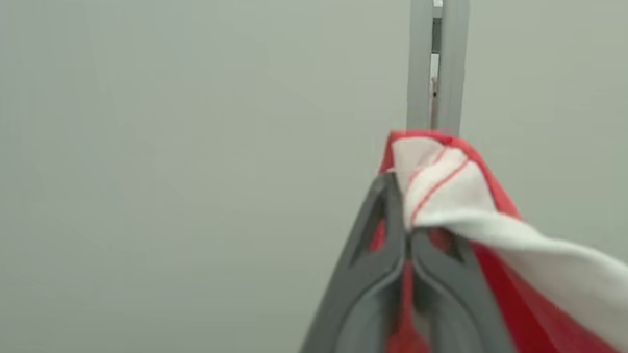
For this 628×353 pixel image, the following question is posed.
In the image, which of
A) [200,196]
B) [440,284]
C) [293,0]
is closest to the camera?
[440,284]

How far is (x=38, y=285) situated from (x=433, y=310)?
30.88 inches

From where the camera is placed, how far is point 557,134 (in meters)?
0.73

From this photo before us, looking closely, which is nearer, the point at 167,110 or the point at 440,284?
the point at 440,284

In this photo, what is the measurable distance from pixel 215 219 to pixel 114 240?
13.5 centimetres

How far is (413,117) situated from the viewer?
71.1cm

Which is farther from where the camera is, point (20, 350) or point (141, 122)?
point (20, 350)

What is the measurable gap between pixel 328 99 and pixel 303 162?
9.6cm

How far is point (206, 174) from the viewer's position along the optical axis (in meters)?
0.72

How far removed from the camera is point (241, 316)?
770mm

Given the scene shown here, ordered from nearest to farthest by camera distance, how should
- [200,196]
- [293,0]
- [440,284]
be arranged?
1. [440,284]
2. [293,0]
3. [200,196]

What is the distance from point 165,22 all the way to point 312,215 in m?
0.32

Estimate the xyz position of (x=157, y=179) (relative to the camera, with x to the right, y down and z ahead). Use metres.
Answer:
(-0.206, 0.003, 0.718)

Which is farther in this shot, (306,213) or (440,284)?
(306,213)

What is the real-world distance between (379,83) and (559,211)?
353 mm

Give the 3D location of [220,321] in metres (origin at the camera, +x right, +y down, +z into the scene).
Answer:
(-0.133, 0.209, 0.770)

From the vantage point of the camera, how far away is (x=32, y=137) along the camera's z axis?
699mm

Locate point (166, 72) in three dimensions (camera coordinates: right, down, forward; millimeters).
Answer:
(-188, -136, 687)

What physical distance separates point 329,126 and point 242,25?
175 millimetres

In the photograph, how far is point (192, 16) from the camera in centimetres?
67.2

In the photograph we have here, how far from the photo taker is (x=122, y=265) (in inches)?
29.26

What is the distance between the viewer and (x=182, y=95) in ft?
2.28

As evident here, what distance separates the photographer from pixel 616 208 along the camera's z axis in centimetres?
76.1
